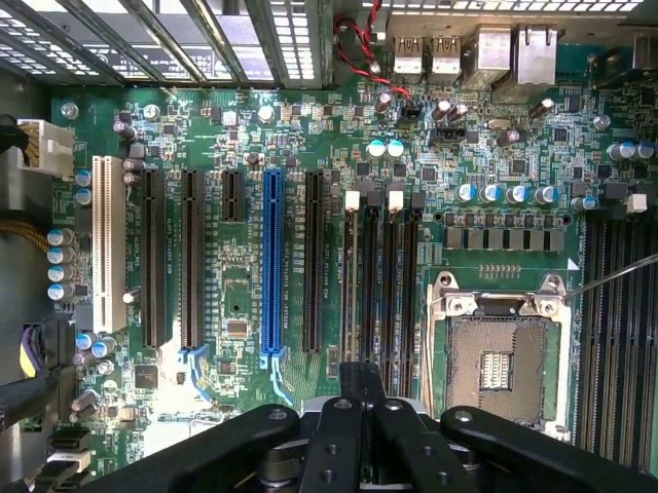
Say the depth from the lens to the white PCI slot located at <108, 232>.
The camera is 0.194 m from the white PCI slot located at <108, 232>.
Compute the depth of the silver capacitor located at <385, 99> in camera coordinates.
0.193 m, roughly.
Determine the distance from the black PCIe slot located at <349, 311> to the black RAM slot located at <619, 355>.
Looks like 0.144 m.
